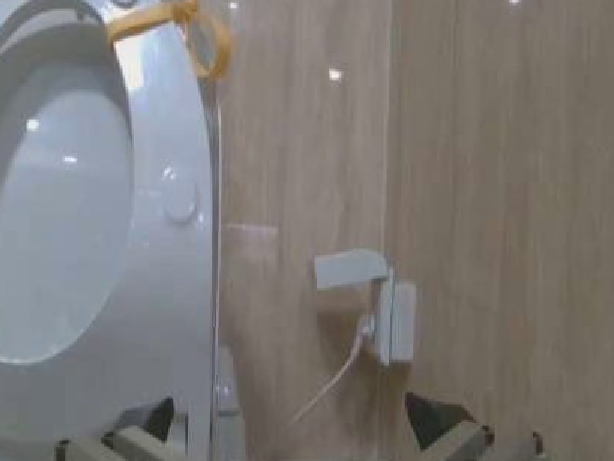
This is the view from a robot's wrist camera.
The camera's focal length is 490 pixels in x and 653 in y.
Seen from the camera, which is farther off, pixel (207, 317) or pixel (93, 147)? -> pixel (93, 147)
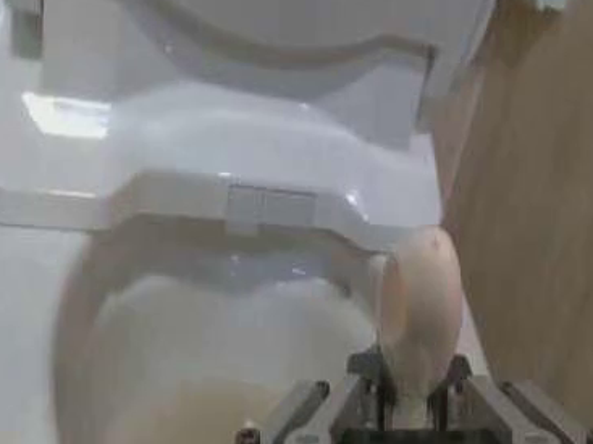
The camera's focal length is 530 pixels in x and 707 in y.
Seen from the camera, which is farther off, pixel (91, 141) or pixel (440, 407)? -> pixel (91, 141)
